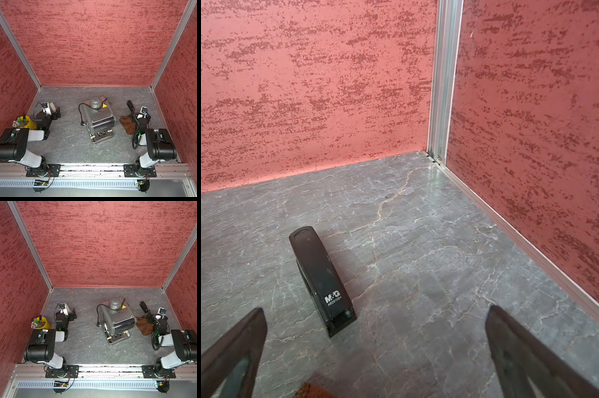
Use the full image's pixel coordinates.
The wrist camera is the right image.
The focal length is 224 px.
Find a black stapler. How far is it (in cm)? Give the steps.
Pixel: (321, 278)
Endpoints: (298, 228), (344, 327)
Size in the image = sqrt((344 - 298)**2 + (327 - 228)**2) = 109 px
True size ~ 10.7 cm
Depth = focal length * true size / size in the image = 224 * 10.7 / 109 = 22.0 cm
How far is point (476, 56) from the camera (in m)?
0.371
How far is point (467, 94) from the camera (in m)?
0.409
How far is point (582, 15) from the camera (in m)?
0.221
